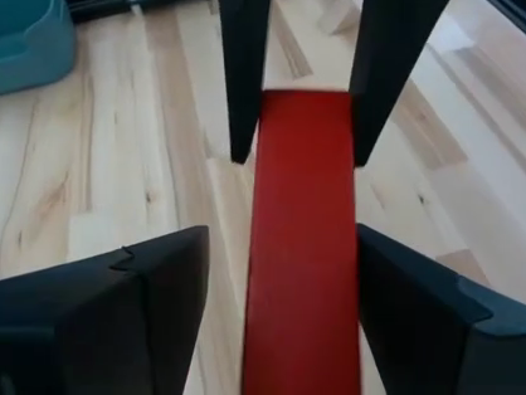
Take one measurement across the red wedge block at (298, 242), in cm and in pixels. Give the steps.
Real size ~ 2.4 cm
Endpoints: (251, 242), (355, 242)
Size in pixels = 355 - 251 = 104 px
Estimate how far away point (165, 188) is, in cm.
37.2
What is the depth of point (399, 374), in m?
0.077
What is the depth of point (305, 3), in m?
0.526
